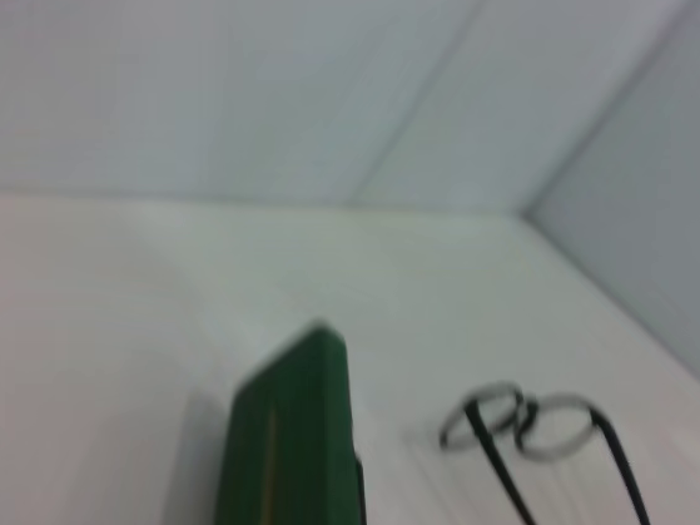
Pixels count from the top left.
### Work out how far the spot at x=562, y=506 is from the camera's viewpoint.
Looking through the camera, the spot at x=562, y=506 is about 52.8 centimeters away.

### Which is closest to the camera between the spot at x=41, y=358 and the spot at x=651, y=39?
Between the spot at x=41, y=358 and the spot at x=651, y=39, the lens is nearest to the spot at x=41, y=358.

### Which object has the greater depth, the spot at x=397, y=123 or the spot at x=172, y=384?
Of the two, the spot at x=397, y=123 and the spot at x=172, y=384, the farther is the spot at x=397, y=123.

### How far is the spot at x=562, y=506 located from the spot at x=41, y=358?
The direct distance between the spot at x=562, y=506 and the spot at x=41, y=358 works out to 35.7 centimeters.

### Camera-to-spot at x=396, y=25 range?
The z-distance from the camera to the spot at x=396, y=25 is 55.0 centimeters.

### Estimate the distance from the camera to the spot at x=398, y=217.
The camera sees the spot at x=398, y=217 at a depth of 76.3 centimeters.

